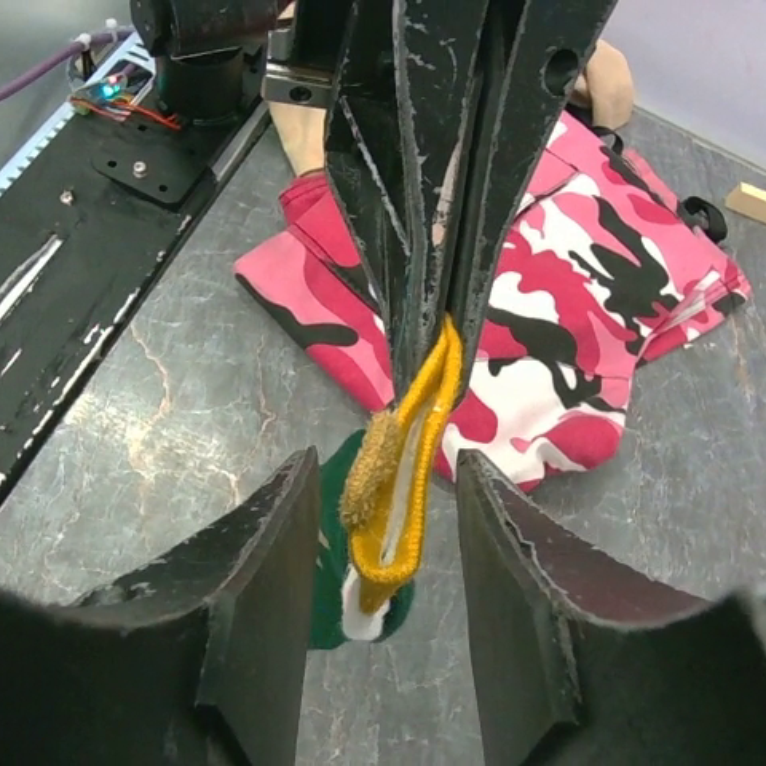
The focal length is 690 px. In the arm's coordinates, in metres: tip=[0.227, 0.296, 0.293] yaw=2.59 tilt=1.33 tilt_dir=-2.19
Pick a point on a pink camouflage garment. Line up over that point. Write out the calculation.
Pink camouflage garment: at (616, 283)
Going straight down, the gripper lands at: (388, 462)
Gap right in the picture ≈ 0.230 m
Gap up in the picture ≈ 0.232 m
Picture right, in the arm's axes = (cos(yaw), sin(yaw)) = (cos(2.59), sin(2.59)) = (-0.852, 0.524)
Picture up, in the arm's axes = (-sin(yaw), cos(yaw)) = (-0.524, -0.852)
Move = gap right × picture right + gap up × picture up = 0.230 × (-0.852, 0.524) + 0.232 × (-0.524, -0.852) = (-0.318, -0.077) m
Target = tip + move = (0.227, 0.296) + (-0.318, -0.077) = (-0.091, 0.219) m
Length of the move = √((-0.318)² + (-0.077)²) = 0.327 m
Lined up before the move (within 0.02 m)? 0.327 ≥ 0.02, so no
